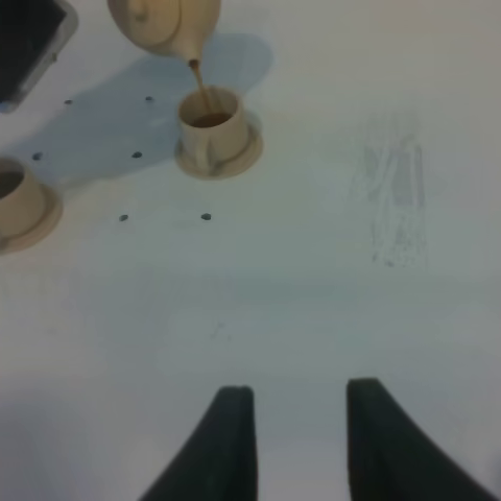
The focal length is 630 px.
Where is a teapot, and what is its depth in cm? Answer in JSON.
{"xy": [163, 26], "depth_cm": 40.7}
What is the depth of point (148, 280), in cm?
43.5
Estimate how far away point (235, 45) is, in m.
0.59
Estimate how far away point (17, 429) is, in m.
0.10
